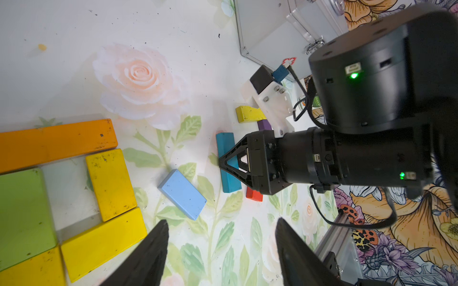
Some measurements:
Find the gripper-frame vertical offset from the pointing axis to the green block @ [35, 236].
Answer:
2.8 cm down.
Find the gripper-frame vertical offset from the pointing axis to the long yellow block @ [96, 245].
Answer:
5.3 cm down.
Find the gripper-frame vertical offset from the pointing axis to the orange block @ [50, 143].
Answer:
2.3 cm up.
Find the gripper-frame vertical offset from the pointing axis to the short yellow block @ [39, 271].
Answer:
4.7 cm down.
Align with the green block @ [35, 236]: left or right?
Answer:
Left.
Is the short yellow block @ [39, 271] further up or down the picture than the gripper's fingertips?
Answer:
Down.
